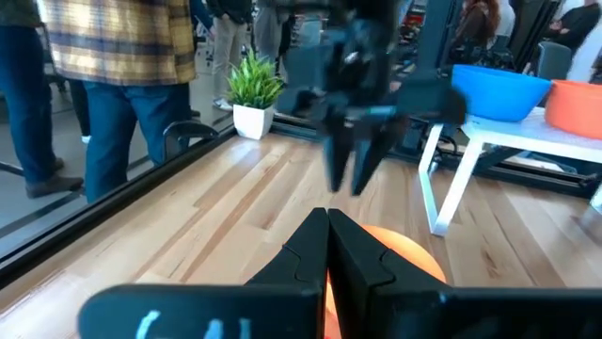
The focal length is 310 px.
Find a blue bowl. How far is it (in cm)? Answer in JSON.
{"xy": [504, 93], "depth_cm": 38.2}
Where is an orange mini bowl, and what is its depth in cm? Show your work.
Location: (574, 104)
Opposite edges: (572, 133), (578, 82)
Span in pixels = √((578 − 572)² + (133 − 82)²) = 51 px
Real span ≈ 6.0 cm
Distance from the camera = focal length × real span ÷ span in pixels = 310 × 6.0 ÷ 51 = 36.5 cm
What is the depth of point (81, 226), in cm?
33.9
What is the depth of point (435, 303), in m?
0.039
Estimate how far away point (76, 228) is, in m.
0.334
